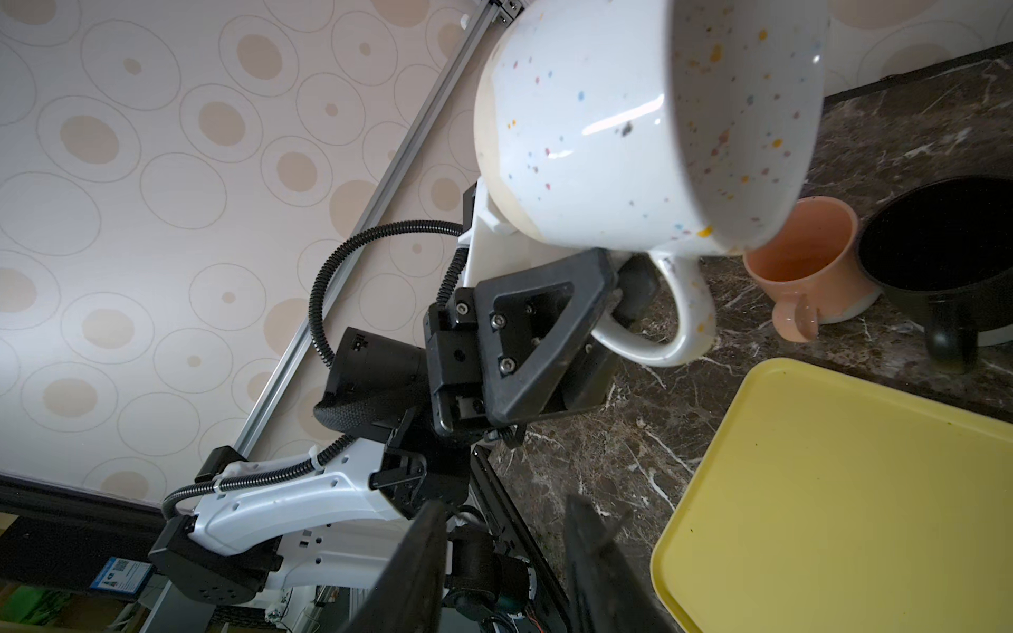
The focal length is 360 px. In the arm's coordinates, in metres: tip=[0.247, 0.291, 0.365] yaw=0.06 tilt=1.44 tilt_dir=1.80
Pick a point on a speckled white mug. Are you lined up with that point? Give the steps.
Speckled white mug: at (649, 106)
Where the gripper would land, going straight down: below the image
Error right in the image ≈ 0.085 m
Error up in the image ≈ 0.043 m
Image right, in the arm's axes = (cos(yaw), sin(yaw)) = (cos(0.06), sin(0.06)) = (0.998, 0.060)
Image up, in the arm's axes = (-sin(yaw), cos(yaw)) = (-0.060, 0.998)
Move = error right × image right + error up × image up = 0.085 × (0.998, 0.060) + 0.043 × (-0.060, 0.998) = (0.082, 0.048) m
Target = tip + move = (0.247, 0.291) + (0.082, 0.048) = (0.329, 0.339) m
Distance to move = √(0.082² + 0.048²) = 0.095 m
Lined up (within 0.02 m)? 0.095 ≥ 0.02, so no
